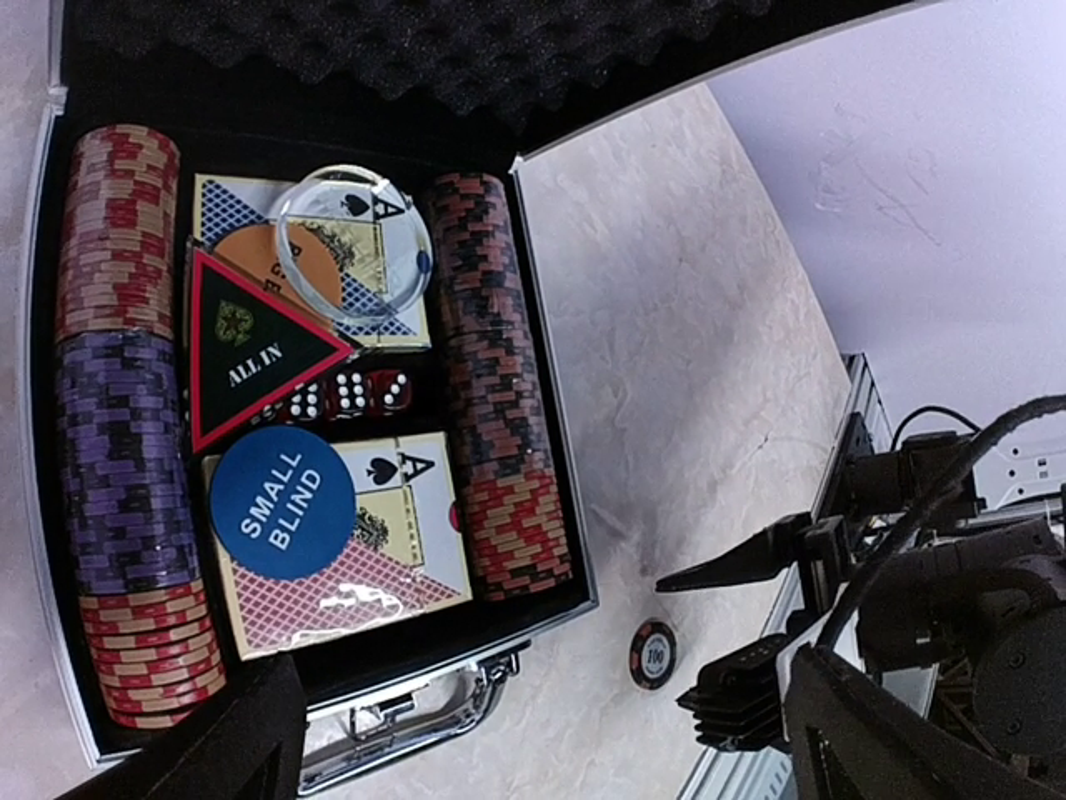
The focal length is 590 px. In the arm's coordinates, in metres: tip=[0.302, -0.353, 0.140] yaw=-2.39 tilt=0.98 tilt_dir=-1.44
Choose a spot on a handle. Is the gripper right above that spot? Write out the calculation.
Handle: pixel (353, 757)
Where the gripper would land: (325, 634)
Offset right in the image ≈ 0.019 m
Offset up in the image ≈ -0.052 m
Image right, in the arm's axes = (cos(yaw), sin(yaw)) = (cos(-2.39), sin(-2.39)) = (-0.731, -0.683)
Image up, in the arm's axes = (-sin(yaw), cos(yaw)) = (0.683, -0.731)
Move = offset right × image right + offset up × image up = 0.019 × (-0.731, -0.683) + (-0.052) × (0.683, -0.731) = (-0.049, 0.025) m
New position = tip + move = (0.302, -0.353) + (-0.049, 0.025) = (0.253, -0.328) m
Distance to move = √((-0.049)² + 0.025²) = 0.055 m
Lined up (within 0.02 m)? 0.055 ≥ 0.02, so no
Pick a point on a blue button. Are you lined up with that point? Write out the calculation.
Blue button: pixel (283, 492)
Where the gripper would land: (325, 634)
Offset right in the image ≈ -0.017 m
Offset up in the image ≈ 0.045 m
Image right, in the arm's axes = (cos(yaw), sin(yaw)) = (cos(-2.39), sin(-2.39)) = (-0.731, -0.683)
Image up, in the arm's axes = (-sin(yaw), cos(yaw)) = (0.683, -0.731)
Move = offset right × image right + offset up × image up = -0.017 × (-0.731, -0.683) + 0.045 × (0.683, -0.731) = (0.043, -0.021) m
New position = tip + move = (0.302, -0.353) + (0.043, -0.021) = (0.345, -0.374) m
Distance to move = √(0.043² + (-0.021)²) = 0.048 m
Lined up (within 0.02 m)? 0.048 ≥ 0.02, so no
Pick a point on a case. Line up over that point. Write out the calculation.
Case: pixel (278, 90)
Where the gripper would land: (325, 634)
Offset right in the image ≈ -0.047 m
Offset up in the image ≈ 0.181 m
Image right, in the arm's axes = (cos(yaw), sin(yaw)) = (cos(-2.39), sin(-2.39)) = (-0.731, -0.683)
Image up, in the arm's axes = (-sin(yaw), cos(yaw)) = (0.683, -0.731)
Move = offset right × image right + offset up × image up = -0.047 × (-0.731, -0.683) + 0.181 × (0.683, -0.731) = (0.158, -0.100) m
New position = tip + move = (0.302, -0.353) + (0.158, -0.100) = (0.460, -0.453) m
Distance to move = √(0.158² + (-0.100)²) = 0.187 m
Lined up already (within 0.02 m)? 0.187 ≥ 0.02, so no
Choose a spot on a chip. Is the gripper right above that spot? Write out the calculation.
Chip: pixel (653, 650)
Where the gripper would land: (325, 634)
Offset right in the image ≈ 0.200 m
Offset up in the image ≈ -0.026 m
Image right, in the arm's axes = (cos(yaw), sin(yaw)) = (cos(-2.39), sin(-2.39)) = (-0.731, -0.683)
Image up, in the arm's axes = (-sin(yaw), cos(yaw)) = (0.683, -0.731)
Move = offset right × image right + offset up × image up = 0.200 × (-0.731, -0.683) + (-0.026) × (0.683, -0.731) = (-0.164, -0.118) m
New position = tip + move = (0.302, -0.353) + (-0.164, -0.118) = (0.138, -0.471) m
Distance to move = √((-0.164)² + (-0.118)²) = 0.202 m
Lined up (within 0.02 m)? 0.202 ≥ 0.02, so no
